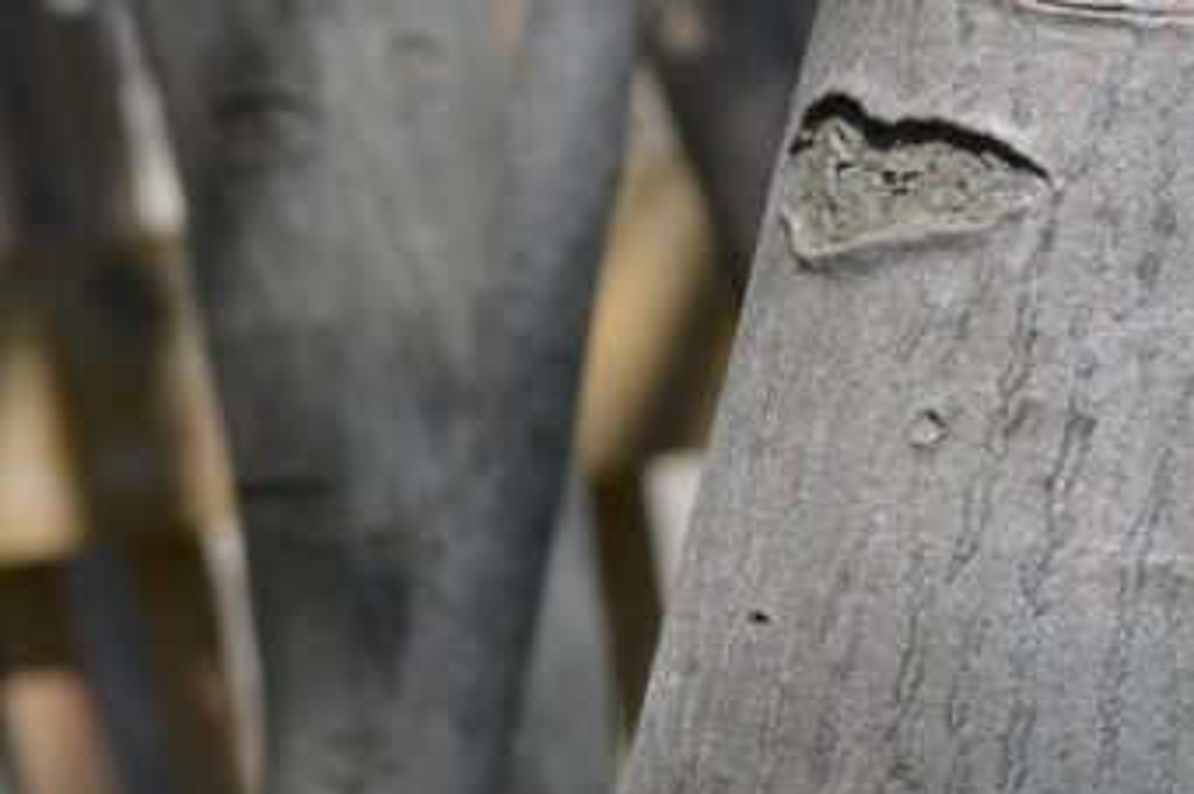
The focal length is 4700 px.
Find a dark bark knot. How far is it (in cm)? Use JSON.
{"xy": [898, 180], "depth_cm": 60.0}
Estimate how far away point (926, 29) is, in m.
0.598
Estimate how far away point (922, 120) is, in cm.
60.0
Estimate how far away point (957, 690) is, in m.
0.586
